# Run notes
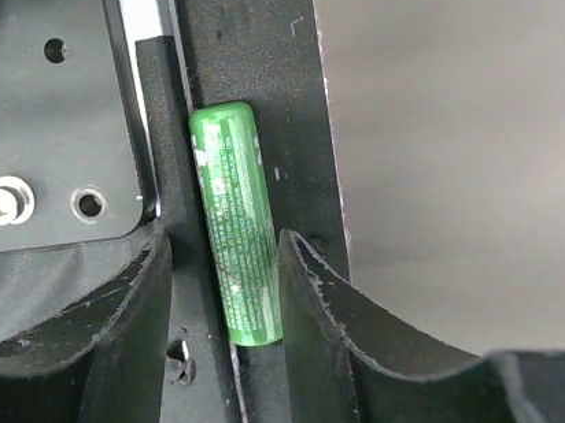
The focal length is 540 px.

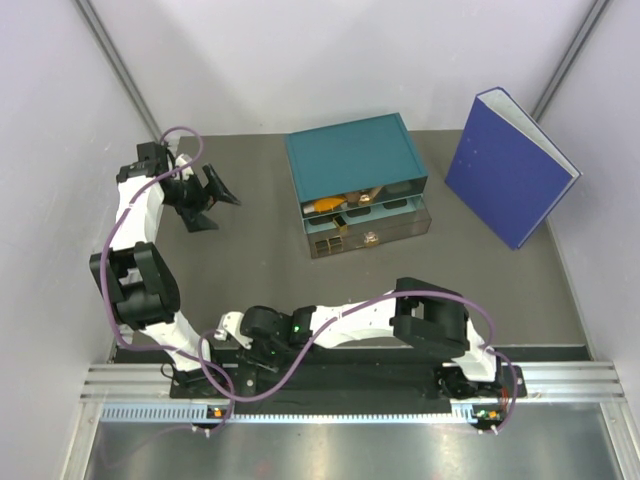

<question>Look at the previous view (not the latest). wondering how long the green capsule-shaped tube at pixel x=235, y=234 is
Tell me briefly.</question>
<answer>6.9 cm or so.</answer>
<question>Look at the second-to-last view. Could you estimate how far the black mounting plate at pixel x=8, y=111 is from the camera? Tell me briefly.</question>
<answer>Roughly 13.6 cm from the viewpoint.</answer>
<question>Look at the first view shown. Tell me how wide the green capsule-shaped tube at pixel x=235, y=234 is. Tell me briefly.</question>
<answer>Roughly 1.8 cm.</answer>
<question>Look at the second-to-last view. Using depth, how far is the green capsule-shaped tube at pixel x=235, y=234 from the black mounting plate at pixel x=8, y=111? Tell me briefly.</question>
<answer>About 6.7 cm.</answer>
